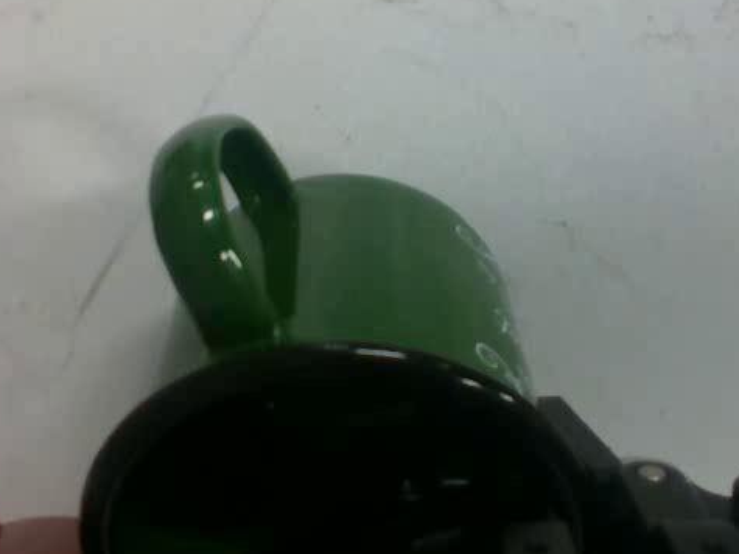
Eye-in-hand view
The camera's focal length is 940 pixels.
Can you tell how far the point at x=637, y=97 is from the camera?
=> about 25.5cm
how much farther is the point at x=413, y=63 compared to the point at x=218, y=291
=> about 11.9cm
Measure the point at x=637, y=97 to the point at x=100, y=215, straight line.
=> about 14.5cm
is the point at x=584, y=494 further away than 20cm from cam
=> no
How far away does the point at x=697, y=273 sit from the point where this was shot?
=> about 25.5cm
